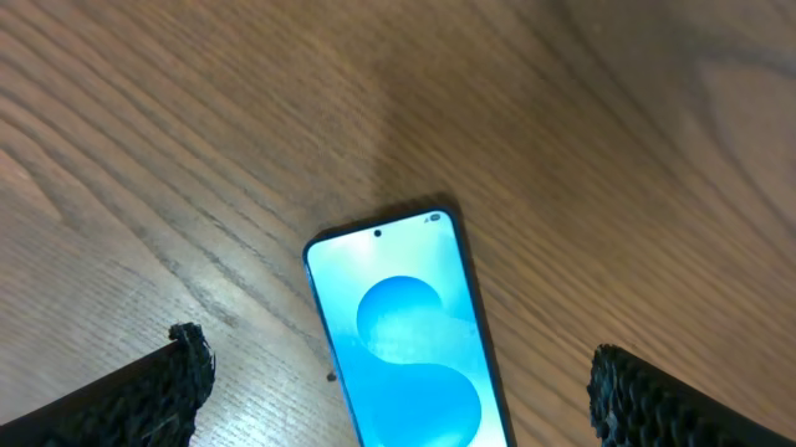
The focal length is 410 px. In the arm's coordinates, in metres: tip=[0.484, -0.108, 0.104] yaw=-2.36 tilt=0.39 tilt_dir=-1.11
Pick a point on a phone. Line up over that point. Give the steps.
Phone: at (393, 284)
Spot straight below the gripper: (372, 274)
Error right in the image ≈ 0.010 m
Error up in the image ≈ -0.006 m
Image right, in the arm's axes = (cos(yaw), sin(yaw)) = (cos(-2.36), sin(-2.36)) = (-0.710, -0.704)
Image up, in the arm's axes = (-sin(yaw), cos(yaw)) = (0.704, -0.710)
Move = error right × image right + error up × image up = 0.010 × (-0.710, -0.704) + (-0.006) × (0.704, -0.710) = (-0.011, -0.003) m
Target = tip + move = (0.484, -0.108) + (-0.011, -0.003) = (0.473, -0.111) m
Length of the move = √((-0.011)² + (-0.003)²) = 0.011 m
Already lined up (within 0.02 m)? 0.011 < 0.02, so yes
